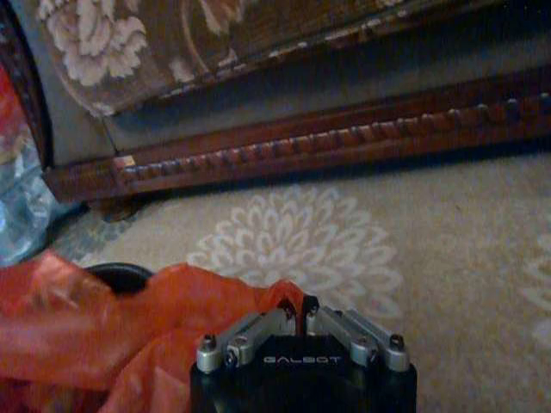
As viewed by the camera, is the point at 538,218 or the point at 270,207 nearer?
the point at 538,218

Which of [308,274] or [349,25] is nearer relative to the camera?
[349,25]

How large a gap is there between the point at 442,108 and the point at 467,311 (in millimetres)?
247

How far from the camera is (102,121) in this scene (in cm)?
64.9

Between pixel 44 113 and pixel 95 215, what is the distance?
0.981 ft

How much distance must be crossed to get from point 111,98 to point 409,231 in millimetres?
573

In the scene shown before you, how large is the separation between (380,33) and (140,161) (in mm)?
556

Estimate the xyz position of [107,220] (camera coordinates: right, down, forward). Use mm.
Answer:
(-519, 19, 843)

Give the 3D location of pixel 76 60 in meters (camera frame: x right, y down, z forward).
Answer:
(-0.355, -0.199, 0.487)

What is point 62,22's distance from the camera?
46.9cm

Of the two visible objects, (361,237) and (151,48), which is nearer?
(151,48)

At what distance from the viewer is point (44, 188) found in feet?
2.65

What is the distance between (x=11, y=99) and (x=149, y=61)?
0.60 m

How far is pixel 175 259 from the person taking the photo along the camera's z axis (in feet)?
2.12

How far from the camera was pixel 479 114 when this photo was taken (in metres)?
0.46

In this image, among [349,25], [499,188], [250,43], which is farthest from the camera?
[499,188]

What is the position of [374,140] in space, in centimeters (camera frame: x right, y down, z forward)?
(17.5, -9.9, 51.8)

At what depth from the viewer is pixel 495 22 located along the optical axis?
1.332 ft

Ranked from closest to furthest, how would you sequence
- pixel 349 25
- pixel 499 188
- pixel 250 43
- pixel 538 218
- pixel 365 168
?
pixel 349 25, pixel 250 43, pixel 538 218, pixel 499 188, pixel 365 168

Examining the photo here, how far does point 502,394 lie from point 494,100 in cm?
33.0

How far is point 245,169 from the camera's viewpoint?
61.1 cm

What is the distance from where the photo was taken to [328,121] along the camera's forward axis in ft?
1.73

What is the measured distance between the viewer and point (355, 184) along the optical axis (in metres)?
0.64
